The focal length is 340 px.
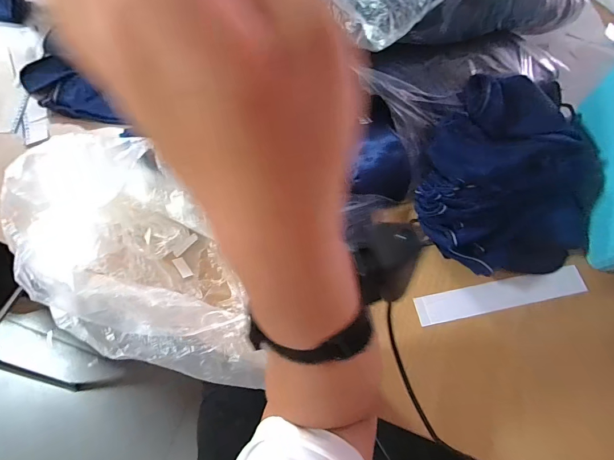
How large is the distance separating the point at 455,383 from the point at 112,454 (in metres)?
1.16

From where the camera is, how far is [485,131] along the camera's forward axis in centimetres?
39.7

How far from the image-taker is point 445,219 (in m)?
0.38

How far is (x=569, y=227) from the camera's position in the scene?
1.378 feet

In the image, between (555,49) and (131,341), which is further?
(555,49)

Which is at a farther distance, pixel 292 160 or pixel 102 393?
pixel 102 393

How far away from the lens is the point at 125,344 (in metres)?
0.38

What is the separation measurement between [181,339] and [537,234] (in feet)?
1.40

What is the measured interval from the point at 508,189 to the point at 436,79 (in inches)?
6.39

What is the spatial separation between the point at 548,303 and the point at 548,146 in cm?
18.9

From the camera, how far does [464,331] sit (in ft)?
1.32

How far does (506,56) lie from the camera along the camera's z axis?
1.431ft

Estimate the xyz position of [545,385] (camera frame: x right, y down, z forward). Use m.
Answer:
(0.276, 0.180, 0.393)

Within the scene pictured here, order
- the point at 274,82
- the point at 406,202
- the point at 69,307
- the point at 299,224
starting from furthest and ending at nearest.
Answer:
1. the point at 406,202
2. the point at 69,307
3. the point at 299,224
4. the point at 274,82

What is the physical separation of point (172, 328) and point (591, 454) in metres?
0.46

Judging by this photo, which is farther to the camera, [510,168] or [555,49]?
[555,49]

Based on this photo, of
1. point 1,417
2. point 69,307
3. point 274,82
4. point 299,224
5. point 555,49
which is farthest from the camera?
point 1,417

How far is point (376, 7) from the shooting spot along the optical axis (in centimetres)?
34.7

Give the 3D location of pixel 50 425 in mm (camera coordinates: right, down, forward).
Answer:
(-788, 602, 1042)

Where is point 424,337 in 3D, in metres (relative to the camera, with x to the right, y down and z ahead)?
(0.138, 0.126, 0.398)

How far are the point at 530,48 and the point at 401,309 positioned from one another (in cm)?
38.9

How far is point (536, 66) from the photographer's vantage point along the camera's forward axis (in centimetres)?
44.1

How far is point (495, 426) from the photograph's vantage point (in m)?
0.37
